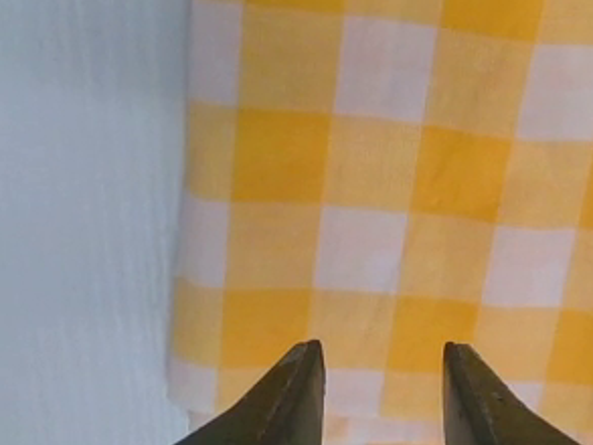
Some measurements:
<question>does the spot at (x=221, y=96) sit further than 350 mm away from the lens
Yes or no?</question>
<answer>no</answer>
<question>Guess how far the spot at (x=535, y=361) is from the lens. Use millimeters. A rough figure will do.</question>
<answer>Its depth is about 234 mm.</answer>
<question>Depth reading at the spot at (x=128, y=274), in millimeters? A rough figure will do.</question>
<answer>Maybe 240 mm.</answer>
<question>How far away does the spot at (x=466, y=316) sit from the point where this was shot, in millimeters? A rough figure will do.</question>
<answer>Approximately 231 mm.</answer>
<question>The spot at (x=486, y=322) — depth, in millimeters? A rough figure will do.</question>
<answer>Maybe 231 mm.</answer>
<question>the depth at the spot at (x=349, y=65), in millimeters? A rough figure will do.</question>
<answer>The depth is 209 mm.</answer>
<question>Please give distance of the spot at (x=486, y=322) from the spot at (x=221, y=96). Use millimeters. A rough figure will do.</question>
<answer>They're about 100 mm apart.</answer>
